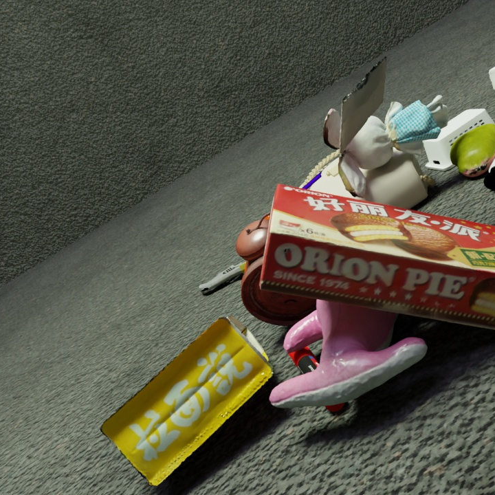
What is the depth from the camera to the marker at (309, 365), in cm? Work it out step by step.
Edges: (297, 350), (340, 412)
Real span parallel to the image plane ≈ 7.9 cm
Span in pixels = √((340 - 297)² + (412 - 350)²) = 75 px
Focal length ≈ 630 px
Distance from the camera = focal length × real span / span in pixels = 630 × 7.9 / 75 = 66.4 cm
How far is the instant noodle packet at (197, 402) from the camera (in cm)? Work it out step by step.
Edges: (125, 457), (255, 338)
Real span parallel to the image plane ≈ 20.1 cm
Span in pixels = √((255 - 125)² + (457 - 338)²) = 176 px
Distance from the camera = focal length × real span / span in pixels = 630 × 20.1 / 176 = 71.9 cm
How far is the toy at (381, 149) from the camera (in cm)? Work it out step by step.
Edges: (325, 124), (446, 124)
Real span parallel to the image plane ≈ 17.9 cm
Span in pixels = 446 - 325 = 121 px
Distance from the camera = focal length × real span / span in pixels = 630 × 17.9 / 121 = 93.2 cm
